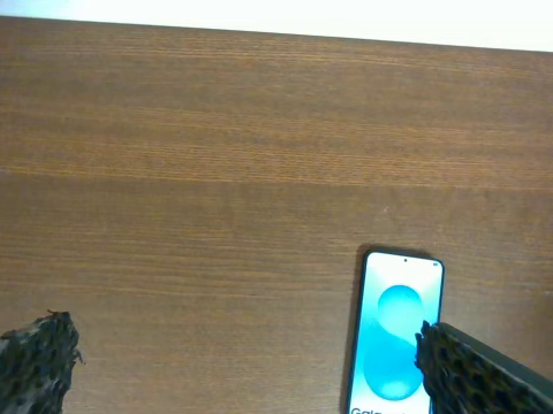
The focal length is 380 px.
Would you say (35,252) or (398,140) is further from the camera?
(398,140)

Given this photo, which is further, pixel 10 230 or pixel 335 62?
pixel 335 62

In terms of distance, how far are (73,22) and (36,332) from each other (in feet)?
1.19

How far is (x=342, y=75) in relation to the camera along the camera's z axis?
0.38 meters

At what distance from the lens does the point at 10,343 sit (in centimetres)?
7.0

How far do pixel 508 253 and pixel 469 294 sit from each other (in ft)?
0.19

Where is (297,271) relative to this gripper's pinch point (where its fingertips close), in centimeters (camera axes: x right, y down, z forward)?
(2.6, 2.6, 25.4)

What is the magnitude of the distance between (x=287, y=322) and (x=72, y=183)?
233mm

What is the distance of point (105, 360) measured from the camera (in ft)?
1.04

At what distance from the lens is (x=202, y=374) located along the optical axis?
0.33 m

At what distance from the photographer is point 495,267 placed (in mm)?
377

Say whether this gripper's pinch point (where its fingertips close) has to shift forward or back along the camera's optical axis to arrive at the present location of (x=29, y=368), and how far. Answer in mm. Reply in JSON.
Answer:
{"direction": "back", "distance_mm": 21}

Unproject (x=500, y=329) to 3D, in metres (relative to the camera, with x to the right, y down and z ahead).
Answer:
(0.216, 0.118, 0.371)

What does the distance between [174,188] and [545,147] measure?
378 mm

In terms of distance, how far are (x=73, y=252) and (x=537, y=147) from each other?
466mm

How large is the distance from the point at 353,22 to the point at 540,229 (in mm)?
279

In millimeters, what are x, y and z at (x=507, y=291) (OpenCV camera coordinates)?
(225, 83, 376)

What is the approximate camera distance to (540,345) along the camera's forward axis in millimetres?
375

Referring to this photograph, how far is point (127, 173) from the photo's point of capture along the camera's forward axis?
33.6cm

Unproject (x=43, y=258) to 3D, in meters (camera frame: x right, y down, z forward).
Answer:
(-0.207, 0.045, 0.317)

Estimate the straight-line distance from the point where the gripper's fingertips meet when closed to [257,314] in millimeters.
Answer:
253

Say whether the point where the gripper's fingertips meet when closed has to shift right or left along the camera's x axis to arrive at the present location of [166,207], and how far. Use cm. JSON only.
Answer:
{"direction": "left", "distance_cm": 9.4}

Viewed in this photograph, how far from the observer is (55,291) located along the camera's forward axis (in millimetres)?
316

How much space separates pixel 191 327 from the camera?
12.98 inches
